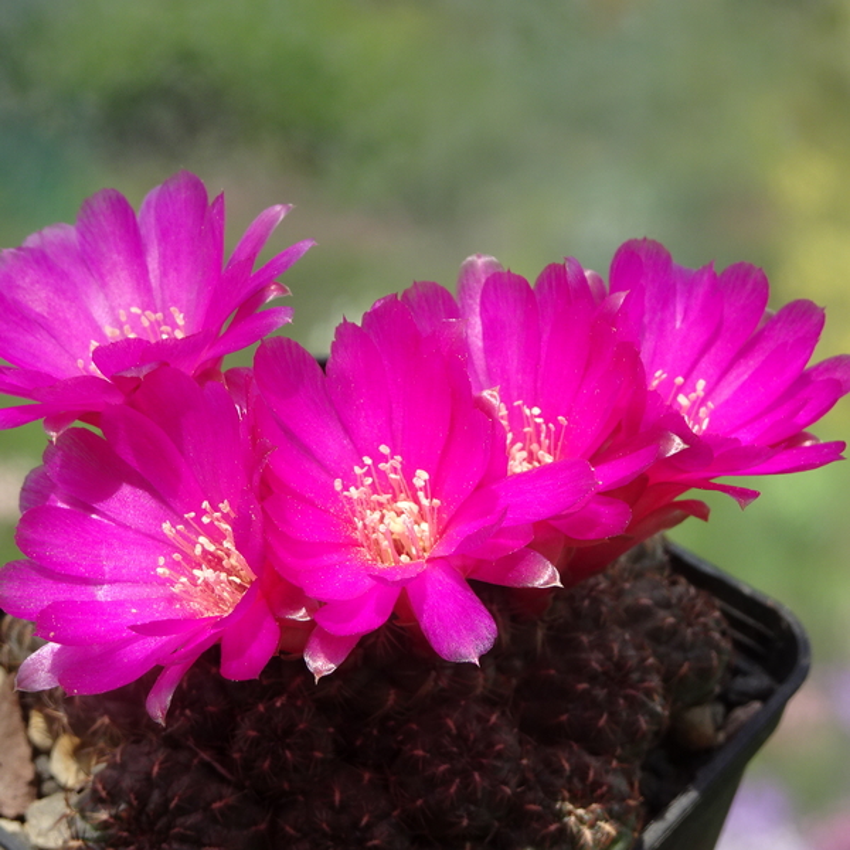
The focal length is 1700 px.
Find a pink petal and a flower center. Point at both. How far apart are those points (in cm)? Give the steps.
Pink petal: pixel (248, 638), depth ≈ 17.8 cm
Flower center: pixel (391, 510), depth ≈ 19.6 cm
Gap in the image plane ≈ 1.9 cm
Depth gap = 19.6 - 17.8 = 1.8 cm
Total distance = √(gap in the image plane² + depth gap²) = √(1.9² + 1.8²) = 2.6 cm
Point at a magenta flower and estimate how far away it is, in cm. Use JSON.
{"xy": [397, 486], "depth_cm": 19.8}
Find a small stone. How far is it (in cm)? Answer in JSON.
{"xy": [67, 762], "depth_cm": 22.0}
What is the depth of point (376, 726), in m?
0.21
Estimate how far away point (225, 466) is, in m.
0.19
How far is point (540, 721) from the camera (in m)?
0.22
